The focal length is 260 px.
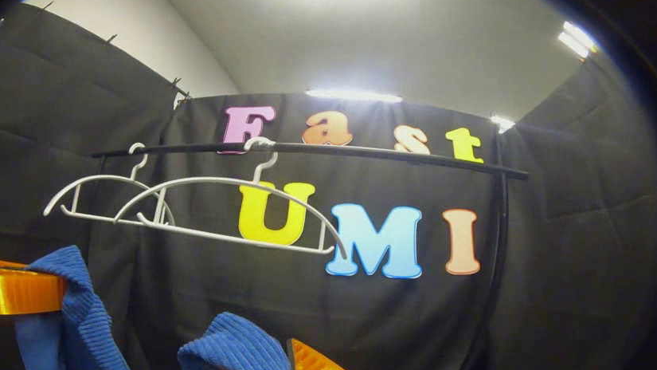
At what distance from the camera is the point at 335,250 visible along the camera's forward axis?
0.919 meters

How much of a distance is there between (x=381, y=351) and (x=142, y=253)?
1.119 m

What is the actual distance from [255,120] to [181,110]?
47.3 cm

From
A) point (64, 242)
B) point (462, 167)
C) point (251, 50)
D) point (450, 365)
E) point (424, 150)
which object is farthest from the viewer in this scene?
point (251, 50)

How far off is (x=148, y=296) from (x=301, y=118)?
117.7cm

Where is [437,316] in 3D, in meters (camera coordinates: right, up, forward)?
(0.454, -0.544, 0.808)

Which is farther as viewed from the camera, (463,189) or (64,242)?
(463,189)

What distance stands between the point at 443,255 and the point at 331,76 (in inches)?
86.77

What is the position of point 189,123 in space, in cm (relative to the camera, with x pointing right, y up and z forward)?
(-71.7, 40.5, 119.0)

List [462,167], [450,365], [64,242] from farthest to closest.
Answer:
[450,365], [64,242], [462,167]

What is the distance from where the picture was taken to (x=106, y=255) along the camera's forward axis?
0.692 m

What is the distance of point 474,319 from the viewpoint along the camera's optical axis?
31.64 inches

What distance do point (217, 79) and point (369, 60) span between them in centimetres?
148.1

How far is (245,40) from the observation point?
192.1 cm

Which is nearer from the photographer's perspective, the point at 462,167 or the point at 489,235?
the point at 462,167

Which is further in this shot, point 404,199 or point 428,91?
point 428,91

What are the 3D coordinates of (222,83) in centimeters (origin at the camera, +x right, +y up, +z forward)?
(-102.0, 124.3, 231.0)

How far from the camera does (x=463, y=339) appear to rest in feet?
2.540

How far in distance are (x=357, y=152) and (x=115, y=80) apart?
1.240 metres

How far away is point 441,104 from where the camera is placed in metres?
2.581

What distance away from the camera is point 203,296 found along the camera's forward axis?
829mm

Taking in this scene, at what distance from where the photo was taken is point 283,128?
3.863 feet

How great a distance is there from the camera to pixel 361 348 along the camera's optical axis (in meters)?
0.761
